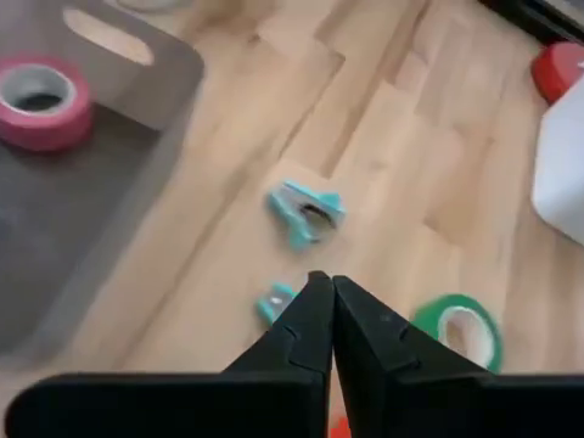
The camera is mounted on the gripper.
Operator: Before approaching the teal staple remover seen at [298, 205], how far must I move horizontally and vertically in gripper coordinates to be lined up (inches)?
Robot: Left 0.3 in; down 1.7 in.
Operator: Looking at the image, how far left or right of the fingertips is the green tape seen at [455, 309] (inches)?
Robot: Right 4.7 in.
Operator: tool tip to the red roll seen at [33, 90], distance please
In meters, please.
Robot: Approximately 0.276 m.
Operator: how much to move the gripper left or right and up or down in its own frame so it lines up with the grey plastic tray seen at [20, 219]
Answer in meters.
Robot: Left 0.187 m; down 0.028 m.
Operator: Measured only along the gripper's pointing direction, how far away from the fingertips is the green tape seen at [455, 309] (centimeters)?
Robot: Approximately 18.1 cm.
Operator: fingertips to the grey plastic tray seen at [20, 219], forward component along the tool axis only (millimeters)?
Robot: Approximately 139 mm.
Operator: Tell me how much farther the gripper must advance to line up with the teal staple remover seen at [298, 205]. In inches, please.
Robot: Approximately 8.6 in.
